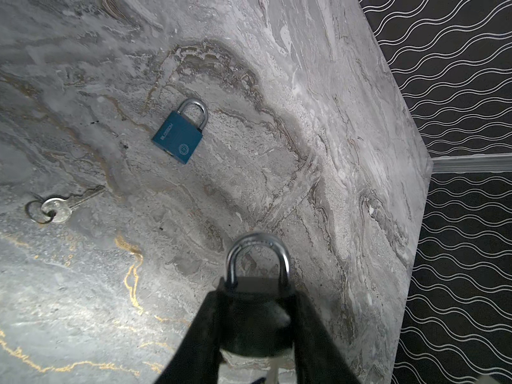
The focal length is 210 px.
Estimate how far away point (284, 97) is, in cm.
30.8
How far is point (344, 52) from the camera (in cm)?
39.9
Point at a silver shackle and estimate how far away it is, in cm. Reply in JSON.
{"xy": [196, 101], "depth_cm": 22.4}
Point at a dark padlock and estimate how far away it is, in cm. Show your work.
Location: (258, 299)
Edge pixels: (223, 296), (295, 293)
Size in the image = √((295 - 223)² + (296 - 293)²) = 72 px
True size ≈ 2.7 cm
Depth = focal length × true size / size in the image = 210 × 2.7 / 72 = 7.9 cm
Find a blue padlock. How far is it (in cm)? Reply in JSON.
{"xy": [177, 138], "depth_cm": 20.8}
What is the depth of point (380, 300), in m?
0.487
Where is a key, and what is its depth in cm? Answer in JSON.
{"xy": [60, 205], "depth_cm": 16.7}
